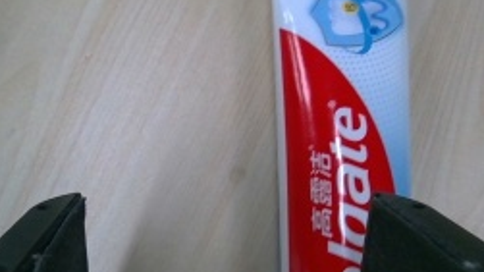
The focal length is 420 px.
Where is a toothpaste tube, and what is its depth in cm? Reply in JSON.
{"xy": [340, 2], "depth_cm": 14.2}
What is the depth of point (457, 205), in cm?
15.9
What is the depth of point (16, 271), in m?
0.066
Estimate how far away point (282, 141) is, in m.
0.139
